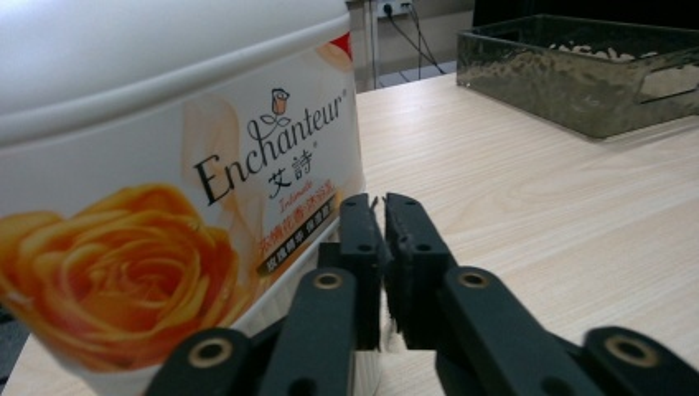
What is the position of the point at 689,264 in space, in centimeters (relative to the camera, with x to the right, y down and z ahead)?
(21.0, 4.2, 21.8)

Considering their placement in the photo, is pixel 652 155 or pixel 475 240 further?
pixel 652 155

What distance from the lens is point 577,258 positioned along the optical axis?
0.231 metres

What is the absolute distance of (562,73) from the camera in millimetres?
355

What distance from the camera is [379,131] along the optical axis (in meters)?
0.427

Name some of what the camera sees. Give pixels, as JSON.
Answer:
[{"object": "bottle", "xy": [165, 190]}]

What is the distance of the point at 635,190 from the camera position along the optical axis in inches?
11.22

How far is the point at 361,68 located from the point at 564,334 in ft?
5.590

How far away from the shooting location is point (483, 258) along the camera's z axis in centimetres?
23.8

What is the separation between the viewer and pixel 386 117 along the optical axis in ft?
1.504

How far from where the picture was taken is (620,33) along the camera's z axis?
1.460ft

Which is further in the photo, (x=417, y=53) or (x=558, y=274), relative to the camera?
(x=417, y=53)

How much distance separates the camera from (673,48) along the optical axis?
402mm

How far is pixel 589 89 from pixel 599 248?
18.0cm

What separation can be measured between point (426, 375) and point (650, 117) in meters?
0.360

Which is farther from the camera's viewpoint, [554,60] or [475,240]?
[554,60]

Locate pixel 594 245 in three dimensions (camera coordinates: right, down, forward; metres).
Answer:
(0.166, 0.032, 0.239)

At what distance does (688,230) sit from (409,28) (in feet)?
5.309
